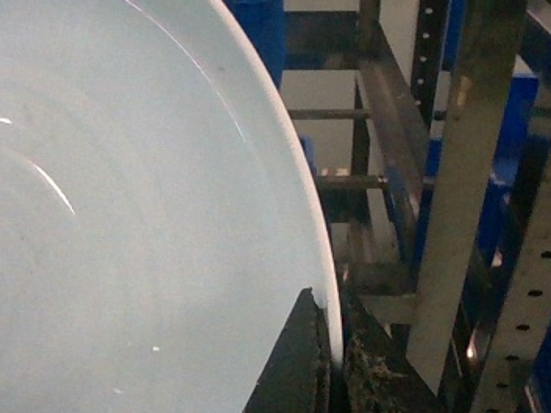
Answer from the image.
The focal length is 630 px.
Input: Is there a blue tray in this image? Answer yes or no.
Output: Yes
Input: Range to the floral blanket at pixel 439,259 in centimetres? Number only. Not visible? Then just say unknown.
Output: unknown
